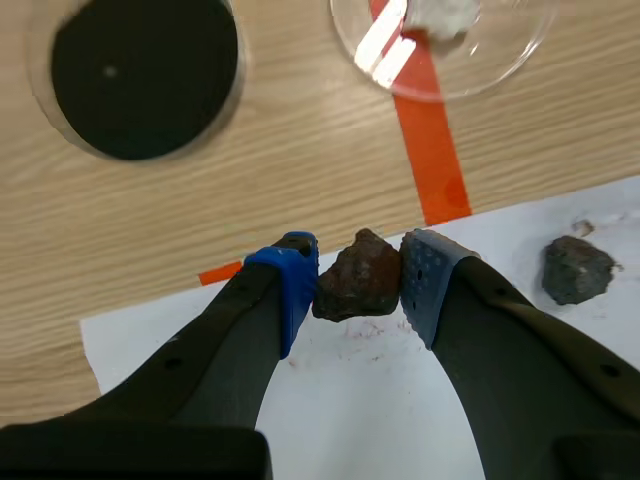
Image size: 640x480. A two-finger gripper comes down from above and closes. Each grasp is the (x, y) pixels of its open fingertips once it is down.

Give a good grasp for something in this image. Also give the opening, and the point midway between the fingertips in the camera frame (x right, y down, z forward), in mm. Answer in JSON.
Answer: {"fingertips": [[521, 289], [616, 248]], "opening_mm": 43, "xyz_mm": [104, 9, 165]}

